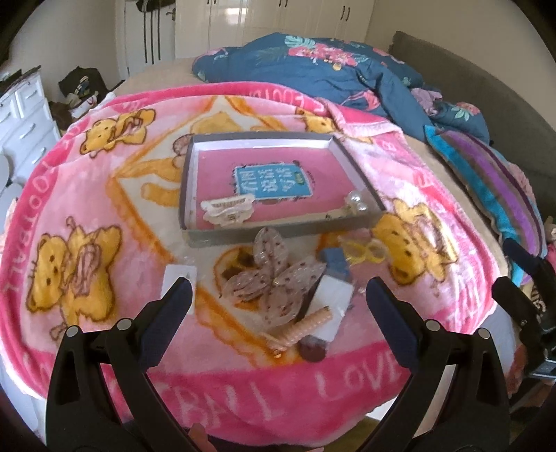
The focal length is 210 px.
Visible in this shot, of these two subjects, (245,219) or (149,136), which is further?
(149,136)

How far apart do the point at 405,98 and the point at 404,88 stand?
4.1 centimetres

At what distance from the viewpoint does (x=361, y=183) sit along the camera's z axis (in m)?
0.37

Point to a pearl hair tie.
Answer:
(358, 205)

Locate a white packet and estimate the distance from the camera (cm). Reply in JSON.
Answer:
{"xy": [332, 303], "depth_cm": 21.9}

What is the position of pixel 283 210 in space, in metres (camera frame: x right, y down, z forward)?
(0.008, -0.017, 0.328)

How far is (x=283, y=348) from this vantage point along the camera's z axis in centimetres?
19.0

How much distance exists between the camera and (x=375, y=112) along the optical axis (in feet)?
2.07

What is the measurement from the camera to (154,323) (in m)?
0.07

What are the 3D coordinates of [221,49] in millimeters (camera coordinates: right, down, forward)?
(-275, -845, 775)

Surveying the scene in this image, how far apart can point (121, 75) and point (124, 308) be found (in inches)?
140.23

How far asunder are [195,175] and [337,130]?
38.1 centimetres

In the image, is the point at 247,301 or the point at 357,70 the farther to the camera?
the point at 357,70

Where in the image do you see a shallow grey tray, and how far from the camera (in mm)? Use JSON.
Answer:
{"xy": [278, 234], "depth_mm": 243}

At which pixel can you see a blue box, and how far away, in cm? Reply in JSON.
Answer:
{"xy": [335, 262], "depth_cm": 25.3}

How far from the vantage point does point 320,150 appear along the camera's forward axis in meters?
0.46

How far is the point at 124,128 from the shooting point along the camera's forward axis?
40.4cm

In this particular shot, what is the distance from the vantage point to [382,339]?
0.21 metres

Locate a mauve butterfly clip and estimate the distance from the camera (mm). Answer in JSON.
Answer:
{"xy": [275, 278], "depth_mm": 226}

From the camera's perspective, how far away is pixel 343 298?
0.726ft

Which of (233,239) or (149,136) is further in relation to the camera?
(149,136)

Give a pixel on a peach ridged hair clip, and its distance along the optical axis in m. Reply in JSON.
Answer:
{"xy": [302, 327], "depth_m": 0.195}

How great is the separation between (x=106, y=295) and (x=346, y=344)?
0.29m
